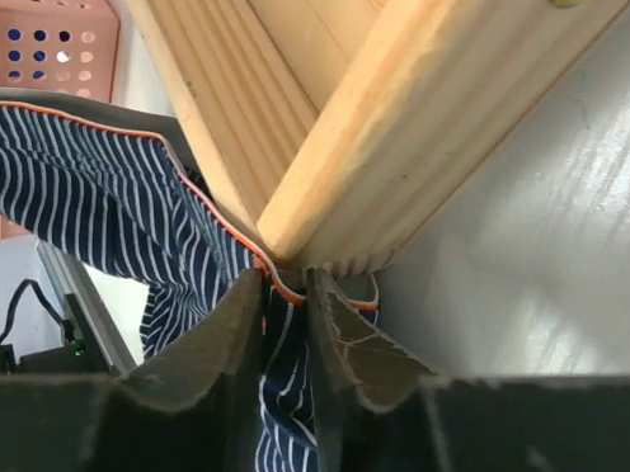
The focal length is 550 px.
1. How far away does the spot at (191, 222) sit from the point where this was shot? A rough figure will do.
21 centimetres.
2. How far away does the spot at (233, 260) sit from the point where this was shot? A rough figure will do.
17 centimetres.
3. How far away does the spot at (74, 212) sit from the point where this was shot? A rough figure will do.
24 centimetres.
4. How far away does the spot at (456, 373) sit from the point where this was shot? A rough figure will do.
17 centimetres.
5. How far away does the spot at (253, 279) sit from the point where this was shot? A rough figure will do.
13 centimetres.
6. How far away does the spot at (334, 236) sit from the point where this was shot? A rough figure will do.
14 centimetres.
